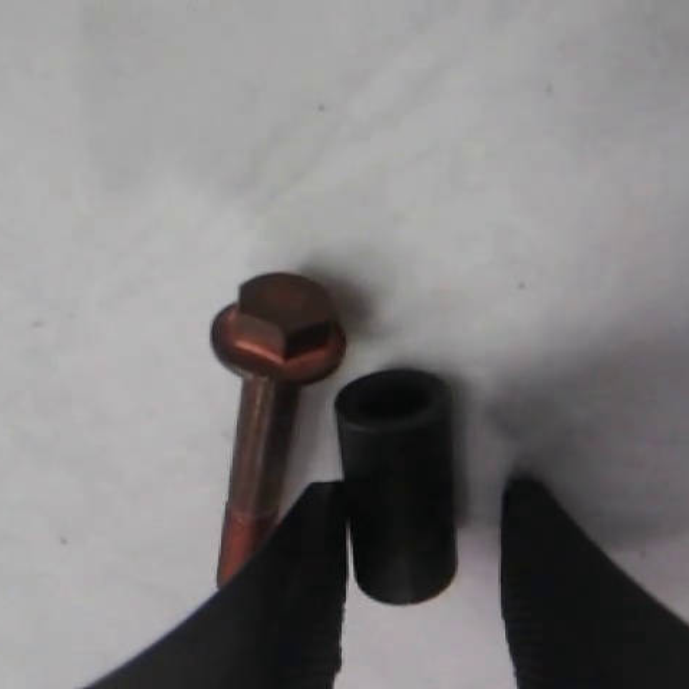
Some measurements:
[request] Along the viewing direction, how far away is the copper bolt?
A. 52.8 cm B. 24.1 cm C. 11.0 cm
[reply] C. 11.0 cm
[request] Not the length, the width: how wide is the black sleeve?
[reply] 1.7 cm
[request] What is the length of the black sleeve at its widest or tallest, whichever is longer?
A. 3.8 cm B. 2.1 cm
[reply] A. 3.8 cm
